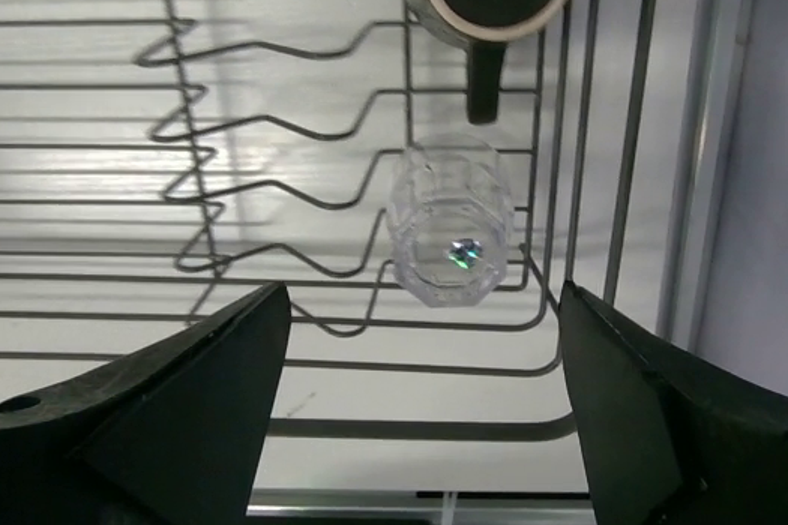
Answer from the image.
**Question:** Which way should the camera turn, left or right, for the dish rack near [206, 267] to still be visible after whatever is at the centre of the current view has left the frame?
**Answer:** left

**Question:** When adding a border on one side to centre the dish rack near [206, 267], which side is left without a border, right or left?
**Answer:** right

